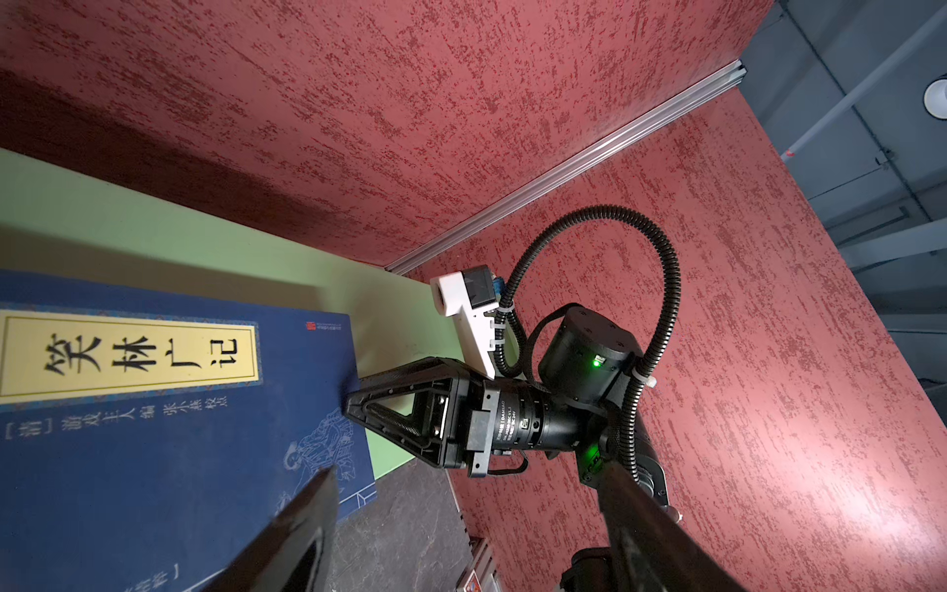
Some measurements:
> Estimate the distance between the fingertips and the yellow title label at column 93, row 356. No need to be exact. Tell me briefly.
roughly 16 cm
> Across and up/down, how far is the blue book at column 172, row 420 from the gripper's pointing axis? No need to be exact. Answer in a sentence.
Move 13 cm left and 3 cm down.
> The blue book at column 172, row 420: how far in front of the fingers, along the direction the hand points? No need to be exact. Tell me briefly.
About 5 cm, forward only.
